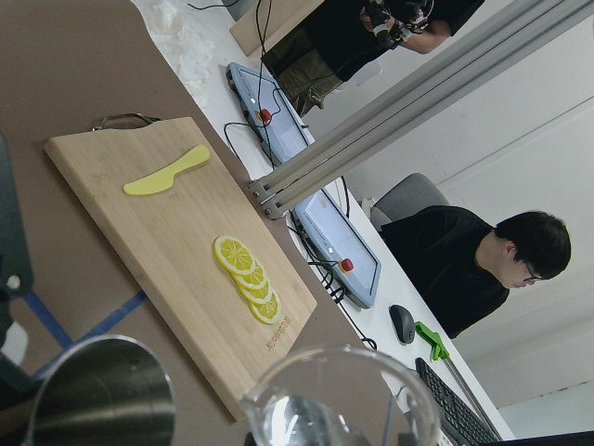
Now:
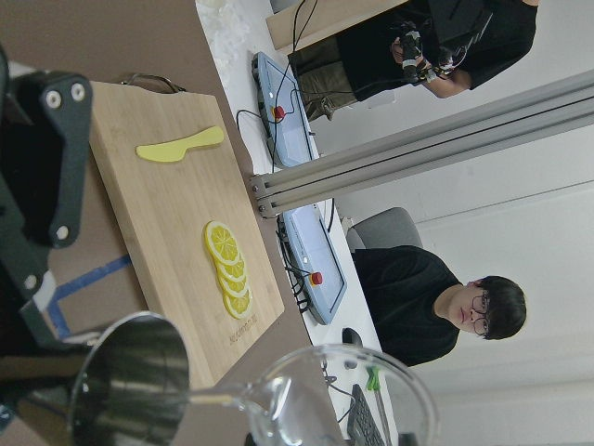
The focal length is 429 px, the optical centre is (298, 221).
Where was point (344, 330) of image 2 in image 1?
[391, 308]
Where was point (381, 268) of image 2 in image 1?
[412, 236]
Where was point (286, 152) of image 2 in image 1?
[283, 152]
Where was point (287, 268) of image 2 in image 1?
[313, 262]
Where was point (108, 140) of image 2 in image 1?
[92, 187]
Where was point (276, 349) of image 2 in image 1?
[319, 344]
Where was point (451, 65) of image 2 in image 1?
[422, 17]
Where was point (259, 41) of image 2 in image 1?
[228, 53]
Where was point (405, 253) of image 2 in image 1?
[430, 214]
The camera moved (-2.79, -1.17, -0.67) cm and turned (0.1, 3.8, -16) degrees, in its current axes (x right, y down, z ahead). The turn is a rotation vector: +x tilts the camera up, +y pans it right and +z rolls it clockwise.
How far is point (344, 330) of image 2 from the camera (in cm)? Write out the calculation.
In image 1: (391, 308)
Lens distortion: small
With the camera's turn undone = (391, 308) rotated by (-0.1, -3.8, 16) degrees = (335, 326)
Disparity in x = 335 − 344 = -9 px, too small to triangulate
Depth by eye ≈ 116.8 cm
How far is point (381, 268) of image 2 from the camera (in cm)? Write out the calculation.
In image 1: (412, 236)
Lens distortion: small
With the camera's turn undone = (412, 236) rotated by (-0.1, -3.8, 16) degrees = (374, 263)
Disparity in x = 374 − 381 = -7 px, too small to triangulate
Depth by eye ≈ 154.4 cm
